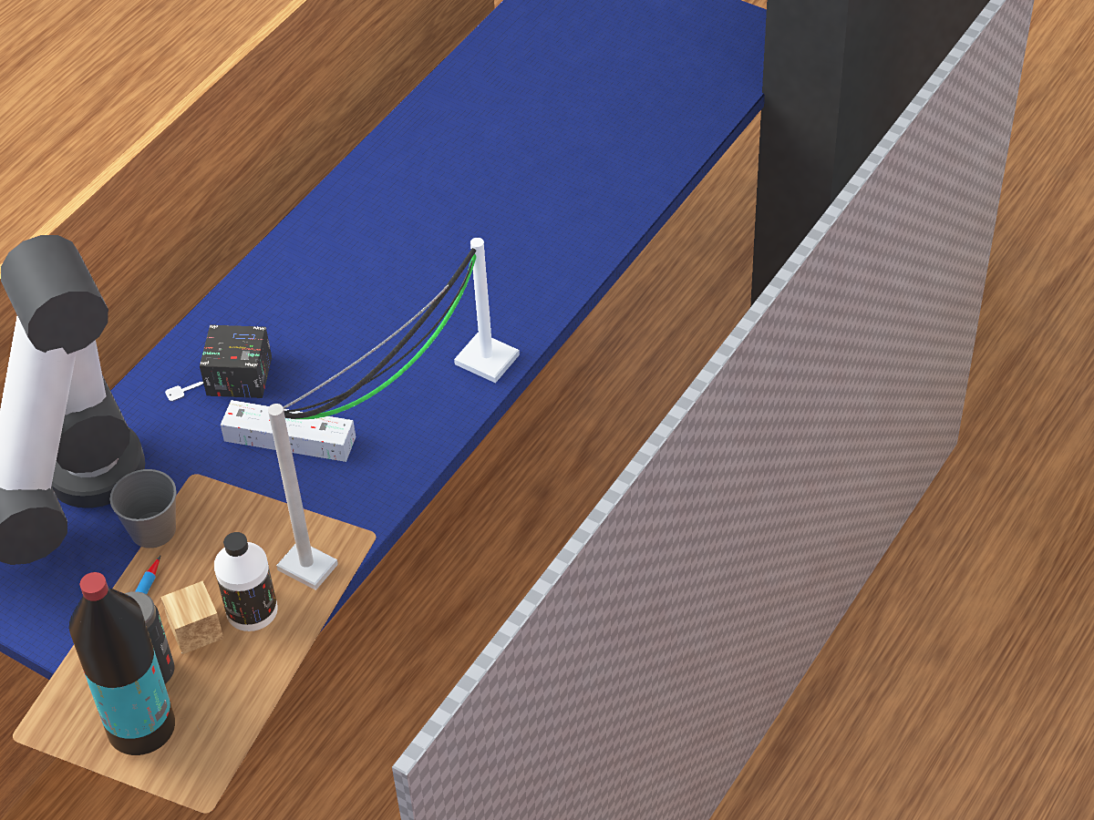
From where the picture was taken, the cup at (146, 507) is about 292 centimeters away.
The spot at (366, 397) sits 280 centimeters from the camera.
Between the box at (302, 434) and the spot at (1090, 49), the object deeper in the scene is the spot at (1090, 49).
